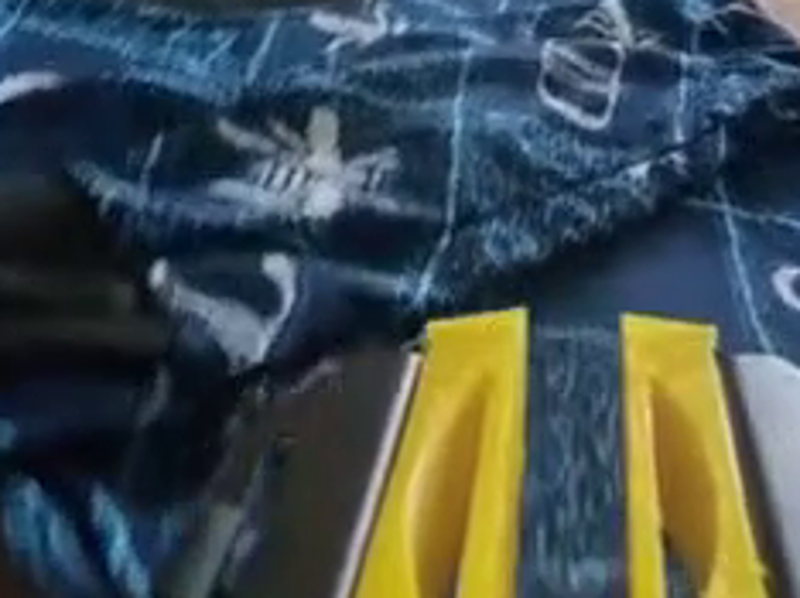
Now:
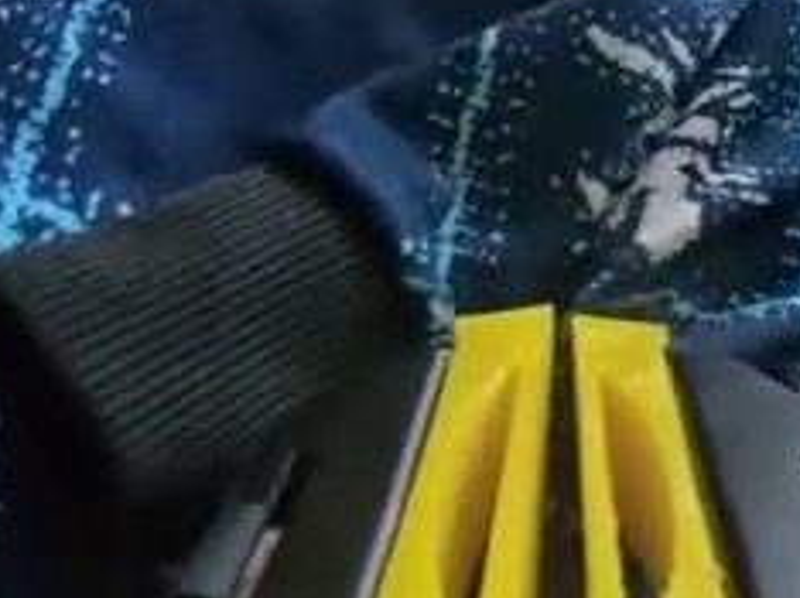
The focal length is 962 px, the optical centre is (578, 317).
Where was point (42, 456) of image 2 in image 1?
out of view
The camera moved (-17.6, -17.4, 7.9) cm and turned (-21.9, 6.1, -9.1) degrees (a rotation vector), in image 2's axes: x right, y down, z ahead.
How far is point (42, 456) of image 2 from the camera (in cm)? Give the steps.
In image 1: out of view, so can't triangulate
Depth ≈ 16.4 cm
